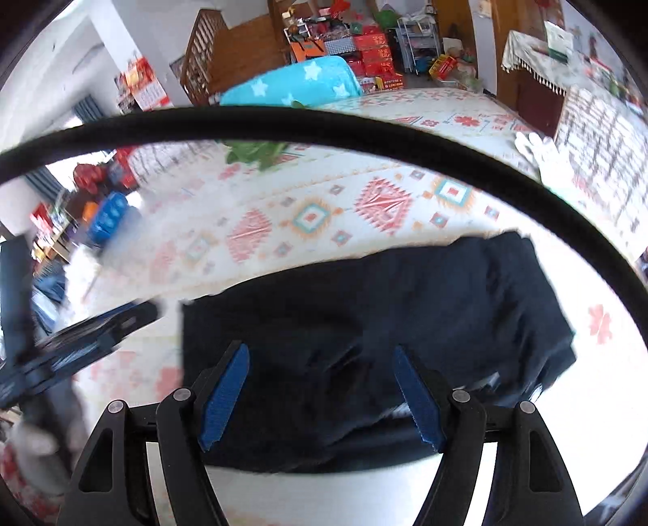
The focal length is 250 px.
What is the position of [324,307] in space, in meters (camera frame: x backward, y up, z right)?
(-0.200, -0.026, 0.003)

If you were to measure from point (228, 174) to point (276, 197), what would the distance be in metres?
0.191

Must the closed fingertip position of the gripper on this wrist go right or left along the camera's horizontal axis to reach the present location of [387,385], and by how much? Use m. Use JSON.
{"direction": "right", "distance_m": 0.049}

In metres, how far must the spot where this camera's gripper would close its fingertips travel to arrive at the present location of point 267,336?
0.074

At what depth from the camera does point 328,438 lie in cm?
16.1

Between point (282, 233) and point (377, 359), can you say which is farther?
point (282, 233)

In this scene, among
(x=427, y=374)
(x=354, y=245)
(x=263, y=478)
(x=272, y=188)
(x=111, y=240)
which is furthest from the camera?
(x=111, y=240)

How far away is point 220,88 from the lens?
2.546 m

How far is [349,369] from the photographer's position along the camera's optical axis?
179mm

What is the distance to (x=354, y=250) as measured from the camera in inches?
10.52

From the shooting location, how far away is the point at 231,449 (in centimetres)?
16.7

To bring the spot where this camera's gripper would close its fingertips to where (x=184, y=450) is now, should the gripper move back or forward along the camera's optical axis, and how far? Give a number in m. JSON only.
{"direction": "back", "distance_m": 0.084}

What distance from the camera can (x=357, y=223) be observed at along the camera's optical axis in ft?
0.941

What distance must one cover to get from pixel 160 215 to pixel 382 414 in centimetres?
58.5

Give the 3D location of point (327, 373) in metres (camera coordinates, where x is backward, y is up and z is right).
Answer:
(-0.178, -0.073, 0.005)

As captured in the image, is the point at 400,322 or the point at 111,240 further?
the point at 111,240

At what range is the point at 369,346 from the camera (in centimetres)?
18.7

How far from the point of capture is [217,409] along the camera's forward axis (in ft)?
0.234

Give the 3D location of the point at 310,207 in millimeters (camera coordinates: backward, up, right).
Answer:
(-327, 92, -13)

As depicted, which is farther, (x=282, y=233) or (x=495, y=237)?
(x=282, y=233)

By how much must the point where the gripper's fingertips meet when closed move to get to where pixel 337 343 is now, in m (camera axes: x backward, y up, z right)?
(-0.054, -0.015, 0.011)

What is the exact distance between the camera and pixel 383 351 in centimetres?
18.5

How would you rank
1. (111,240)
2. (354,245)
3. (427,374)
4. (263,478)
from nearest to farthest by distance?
(427,374)
(263,478)
(354,245)
(111,240)

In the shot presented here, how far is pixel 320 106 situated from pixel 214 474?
778mm

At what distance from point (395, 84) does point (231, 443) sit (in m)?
2.802

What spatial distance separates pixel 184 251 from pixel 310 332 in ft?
0.973

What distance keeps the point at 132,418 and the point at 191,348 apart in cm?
16.6
